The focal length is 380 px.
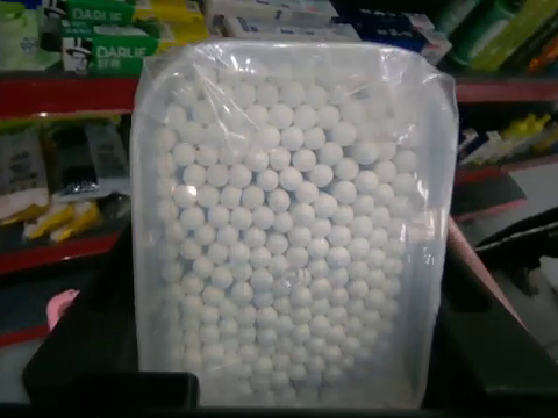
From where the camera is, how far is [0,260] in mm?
662

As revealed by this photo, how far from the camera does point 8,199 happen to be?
64.6cm

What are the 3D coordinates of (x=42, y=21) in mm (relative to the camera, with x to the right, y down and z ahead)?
(-229, -182, 348)

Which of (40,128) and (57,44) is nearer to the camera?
(57,44)

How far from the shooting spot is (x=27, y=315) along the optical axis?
946 millimetres

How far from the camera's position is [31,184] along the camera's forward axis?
655mm

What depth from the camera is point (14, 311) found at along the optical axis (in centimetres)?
93.5

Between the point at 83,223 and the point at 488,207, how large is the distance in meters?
1.75

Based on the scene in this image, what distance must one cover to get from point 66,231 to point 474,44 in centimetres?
84.9

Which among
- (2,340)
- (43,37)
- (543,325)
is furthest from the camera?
(543,325)

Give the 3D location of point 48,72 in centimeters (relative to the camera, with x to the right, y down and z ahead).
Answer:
(-24.0, -14.2, 37.5)

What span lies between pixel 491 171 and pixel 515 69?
63.0 centimetres

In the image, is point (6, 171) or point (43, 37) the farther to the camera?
point (6, 171)

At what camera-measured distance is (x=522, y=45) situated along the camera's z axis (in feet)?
2.72

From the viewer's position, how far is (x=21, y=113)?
14.82 inches

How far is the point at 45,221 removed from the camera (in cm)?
67.7

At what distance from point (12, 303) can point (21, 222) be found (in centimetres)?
40.0

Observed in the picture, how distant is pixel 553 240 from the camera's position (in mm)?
1566

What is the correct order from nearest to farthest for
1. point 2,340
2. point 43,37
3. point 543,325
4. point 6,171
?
point 43,37 → point 6,171 → point 2,340 → point 543,325

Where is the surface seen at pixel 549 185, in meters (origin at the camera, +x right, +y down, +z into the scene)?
(1.603, -0.143, 2.457)

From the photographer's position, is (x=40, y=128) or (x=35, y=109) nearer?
(x=35, y=109)

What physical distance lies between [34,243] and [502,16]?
0.95 meters

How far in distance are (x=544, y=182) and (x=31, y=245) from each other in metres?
2.70
